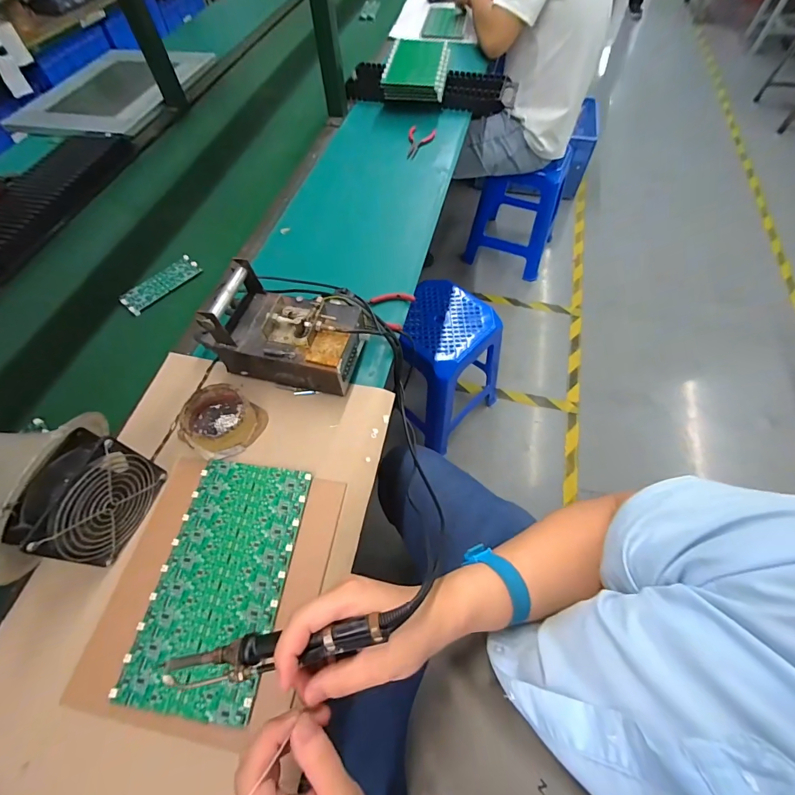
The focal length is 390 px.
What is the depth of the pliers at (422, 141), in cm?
88.0
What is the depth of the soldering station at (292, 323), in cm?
53.7
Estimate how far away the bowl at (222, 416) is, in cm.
51.0
